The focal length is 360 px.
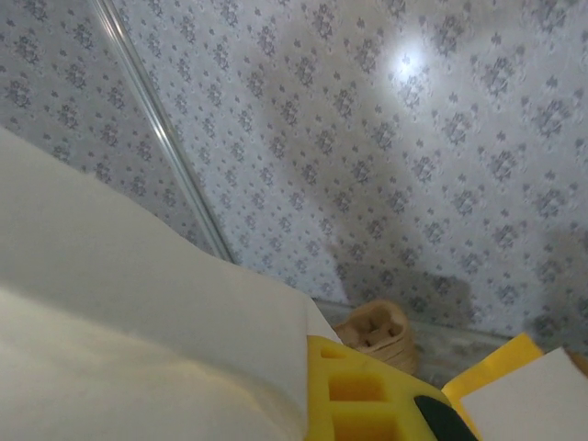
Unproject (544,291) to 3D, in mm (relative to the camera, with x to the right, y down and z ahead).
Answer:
(425, 121, 606)

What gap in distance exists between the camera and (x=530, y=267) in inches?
23.41

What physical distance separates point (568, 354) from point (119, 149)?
95.2cm

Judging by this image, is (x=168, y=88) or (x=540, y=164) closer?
(x=540, y=164)

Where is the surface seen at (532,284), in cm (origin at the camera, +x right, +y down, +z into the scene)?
(40.7, 10.9, 61.0)

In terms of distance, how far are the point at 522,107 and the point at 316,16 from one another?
1.070ft

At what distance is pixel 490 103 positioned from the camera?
1.615 feet

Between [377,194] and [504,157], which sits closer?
[504,157]

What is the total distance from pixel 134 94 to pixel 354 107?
0.54 metres

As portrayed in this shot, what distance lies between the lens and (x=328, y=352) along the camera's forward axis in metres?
0.08

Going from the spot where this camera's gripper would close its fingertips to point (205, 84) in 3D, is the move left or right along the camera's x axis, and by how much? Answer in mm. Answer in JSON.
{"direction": "left", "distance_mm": 190}

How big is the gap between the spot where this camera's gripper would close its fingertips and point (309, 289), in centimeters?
88.4

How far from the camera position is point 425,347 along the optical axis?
724mm

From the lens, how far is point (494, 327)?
2.310 feet

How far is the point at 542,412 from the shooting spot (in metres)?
0.52

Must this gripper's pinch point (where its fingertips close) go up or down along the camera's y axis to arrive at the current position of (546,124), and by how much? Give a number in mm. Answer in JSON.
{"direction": "up", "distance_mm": 163}

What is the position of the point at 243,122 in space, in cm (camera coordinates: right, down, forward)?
(-10.8, -20.7, 75.4)

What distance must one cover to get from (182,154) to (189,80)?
20.7 cm

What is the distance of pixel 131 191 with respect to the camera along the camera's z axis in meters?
0.84

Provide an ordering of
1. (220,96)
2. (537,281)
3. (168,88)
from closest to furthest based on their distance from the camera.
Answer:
(537,281) < (220,96) < (168,88)

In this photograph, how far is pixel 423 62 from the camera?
50.9cm

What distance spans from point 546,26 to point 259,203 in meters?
0.62

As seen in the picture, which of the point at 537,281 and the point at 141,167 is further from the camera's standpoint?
the point at 141,167

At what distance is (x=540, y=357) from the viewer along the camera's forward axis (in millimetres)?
573

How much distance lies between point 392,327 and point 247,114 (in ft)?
1.65

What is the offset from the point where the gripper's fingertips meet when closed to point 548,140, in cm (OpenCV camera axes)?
(34.1, -14.5, 38.6)

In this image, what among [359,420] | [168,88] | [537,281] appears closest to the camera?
[359,420]
